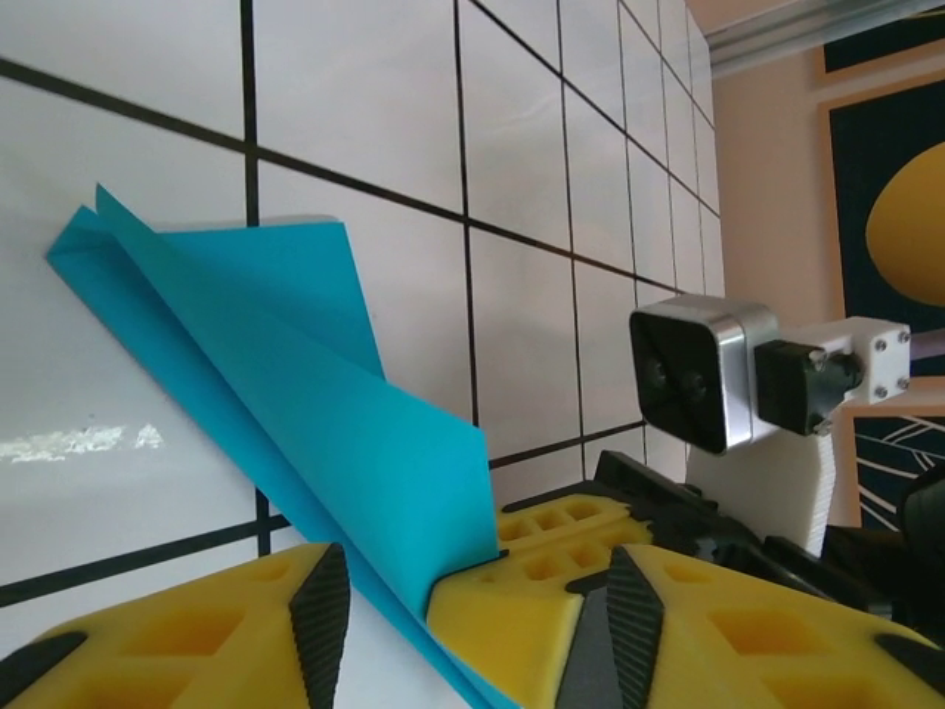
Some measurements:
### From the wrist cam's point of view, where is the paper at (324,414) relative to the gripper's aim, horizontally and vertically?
3.5 centimetres to the left, then 0.1 centimetres up

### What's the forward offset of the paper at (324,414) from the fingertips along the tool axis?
approx. 4.6 centimetres

